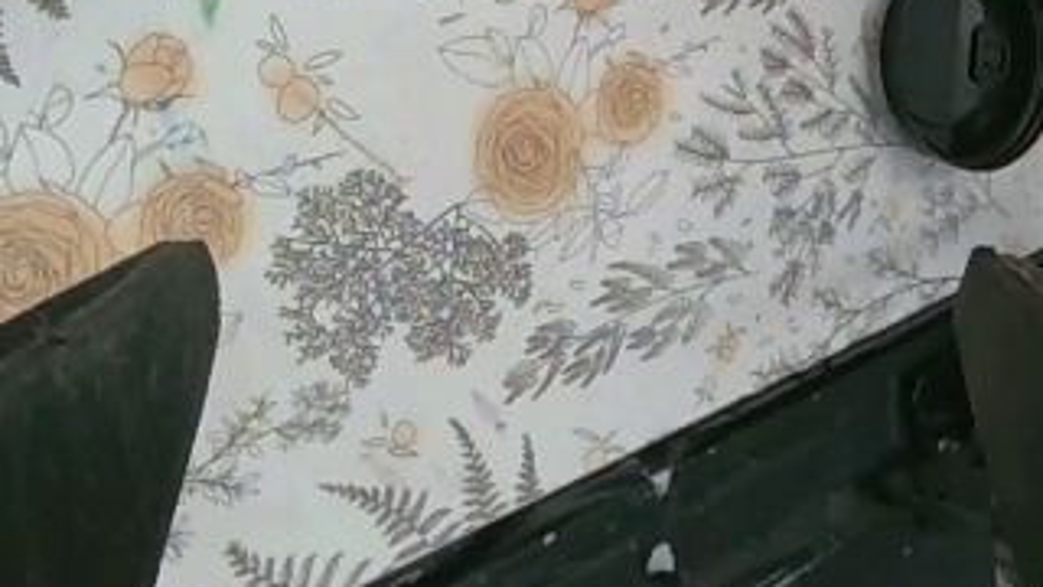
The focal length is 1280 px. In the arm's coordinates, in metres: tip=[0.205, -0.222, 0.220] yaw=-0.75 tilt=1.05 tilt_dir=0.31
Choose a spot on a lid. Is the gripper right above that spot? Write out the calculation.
Lid: pixel (969, 40)
Going straight down, the gripper lands at: (43, 187)
Offset right in the image ≈ 0.348 m
Offset up in the image ≈ 0.046 m
Image right, in the arm's axes = (cos(yaw), sin(yaw)) = (cos(-0.75), sin(-0.75)) = (0.732, -0.682)
Image up, in the arm's axes = (-sin(yaw), cos(yaw)) = (0.682, 0.732)
Move = offset right * image right + offset up * image up = 0.348 * (0.732, -0.682) + 0.046 * (0.682, 0.732) = (0.286, -0.204) m
New position = tip + move = (0.205, -0.222) + (0.286, -0.204) = (0.491, -0.426) m
Length of the move = sqrt(0.286^2 + (-0.204)^2) = 0.351 m
Lined up (within 0.02 m)? 0.351 >= 0.02, so no
